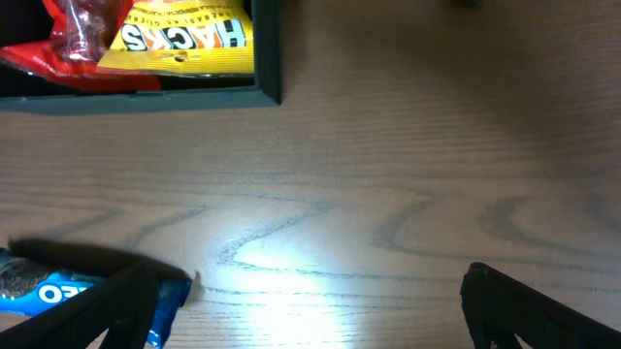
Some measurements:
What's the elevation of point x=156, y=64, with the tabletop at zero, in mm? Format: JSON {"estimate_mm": 58}
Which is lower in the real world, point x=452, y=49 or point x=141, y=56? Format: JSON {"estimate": "point x=452, y=49"}
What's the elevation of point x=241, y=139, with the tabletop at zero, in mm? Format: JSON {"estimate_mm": 0}
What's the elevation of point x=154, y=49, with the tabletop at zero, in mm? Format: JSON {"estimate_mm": 49}
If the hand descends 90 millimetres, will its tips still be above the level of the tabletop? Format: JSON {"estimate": true}
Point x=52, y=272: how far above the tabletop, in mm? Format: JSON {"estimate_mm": 33}
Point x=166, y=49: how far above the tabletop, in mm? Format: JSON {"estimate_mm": 49}
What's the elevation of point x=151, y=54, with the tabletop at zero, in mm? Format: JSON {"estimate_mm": 53}
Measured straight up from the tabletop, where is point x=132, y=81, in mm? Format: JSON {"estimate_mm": 43}
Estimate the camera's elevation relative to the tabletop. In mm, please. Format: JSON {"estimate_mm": 269}
